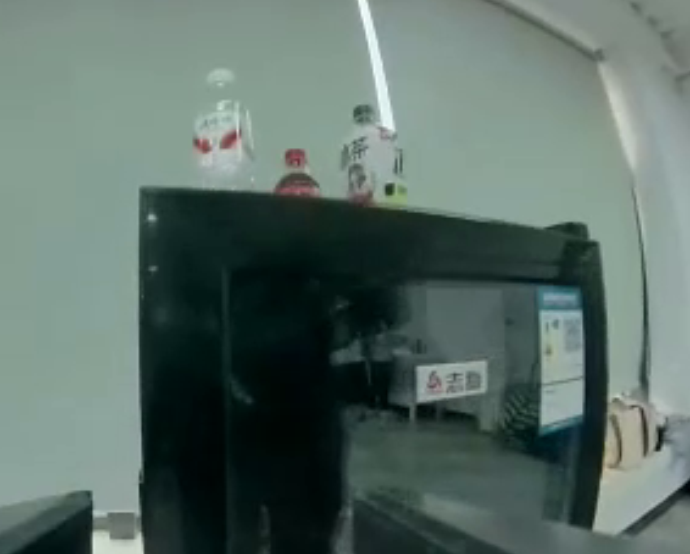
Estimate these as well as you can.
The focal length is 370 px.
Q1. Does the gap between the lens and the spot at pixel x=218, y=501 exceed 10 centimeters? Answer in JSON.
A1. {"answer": true}

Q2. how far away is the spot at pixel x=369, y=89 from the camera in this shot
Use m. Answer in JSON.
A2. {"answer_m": 1.271}

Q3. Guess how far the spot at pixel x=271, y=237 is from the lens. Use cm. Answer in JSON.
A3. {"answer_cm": 19.1}

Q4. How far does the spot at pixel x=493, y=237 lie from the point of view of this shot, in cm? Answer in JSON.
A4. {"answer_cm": 26.9}

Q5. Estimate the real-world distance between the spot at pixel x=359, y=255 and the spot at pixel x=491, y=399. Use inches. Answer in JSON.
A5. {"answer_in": 5.6}

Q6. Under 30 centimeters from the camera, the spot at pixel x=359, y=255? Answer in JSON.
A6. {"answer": true}

